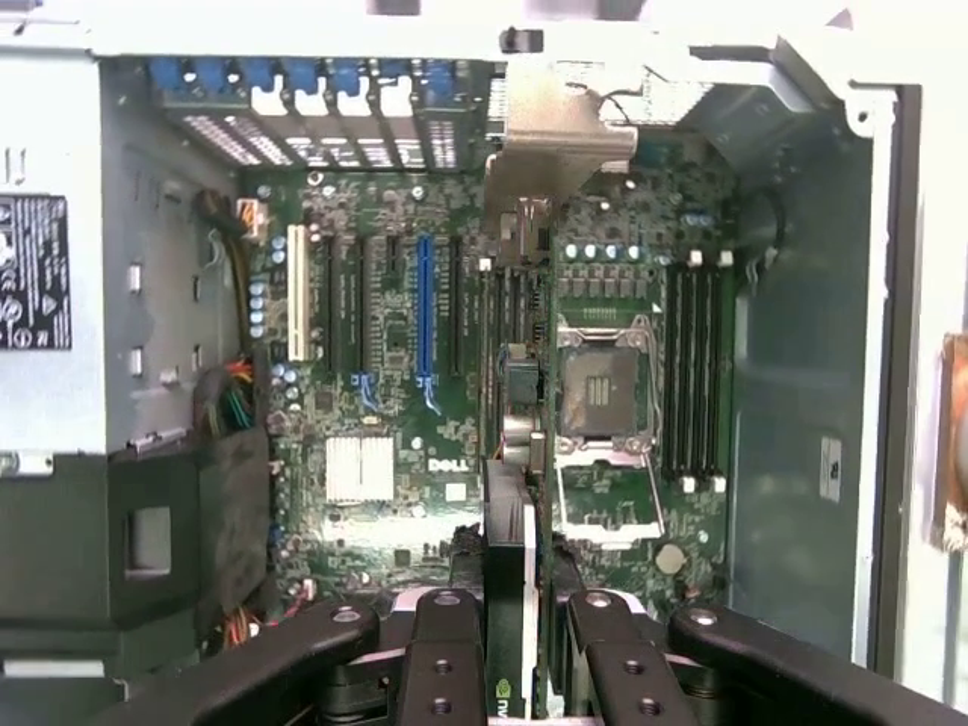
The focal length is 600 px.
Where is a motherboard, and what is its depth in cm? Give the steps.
Position in the image: (378, 469)
Edge pixels: (270, 390), (730, 371)
Span in the image = sqrt((730 - 270)^2 + (390 - 371)^2) = 460 px
Real span ≈ 30.6 cm
Distance = focal length * real span / span in the image = 600 * 30.6 / 460 = 39.9 cm
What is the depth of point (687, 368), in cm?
39.7
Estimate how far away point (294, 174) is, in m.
0.388
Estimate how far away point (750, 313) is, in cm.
38.4
